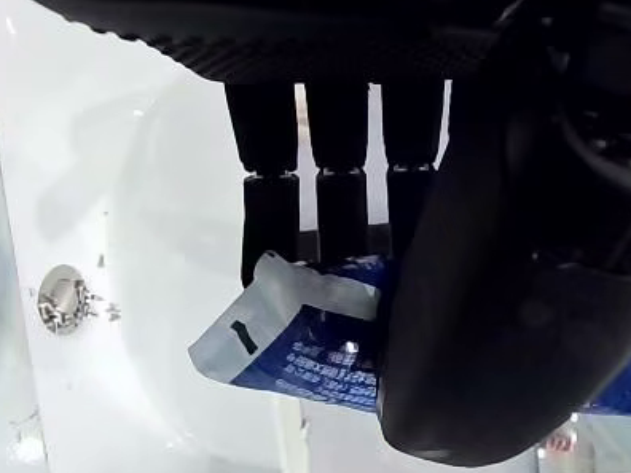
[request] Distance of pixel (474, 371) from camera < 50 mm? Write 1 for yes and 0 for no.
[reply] 0
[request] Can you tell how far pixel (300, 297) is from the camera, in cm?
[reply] approximately 10.5 cm
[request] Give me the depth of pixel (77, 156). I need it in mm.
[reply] approximately 455 mm
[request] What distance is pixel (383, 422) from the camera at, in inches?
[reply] approximately 3.3 in
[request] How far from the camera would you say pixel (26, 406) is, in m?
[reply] approximately 0.220 m
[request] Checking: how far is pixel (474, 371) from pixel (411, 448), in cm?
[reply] approximately 2.4 cm
